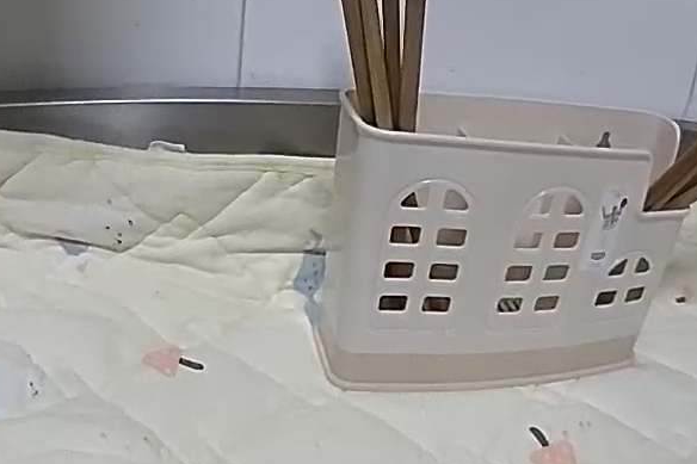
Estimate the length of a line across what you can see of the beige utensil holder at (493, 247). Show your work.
Physical size ≈ 15.5 cm
Edge pixels: (493, 385), (515, 100)
Apparent size = √((515 - 493)² + (385 - 100)²) = 286 px
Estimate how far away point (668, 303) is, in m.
0.498
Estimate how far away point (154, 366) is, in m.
0.374
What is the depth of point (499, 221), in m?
0.341
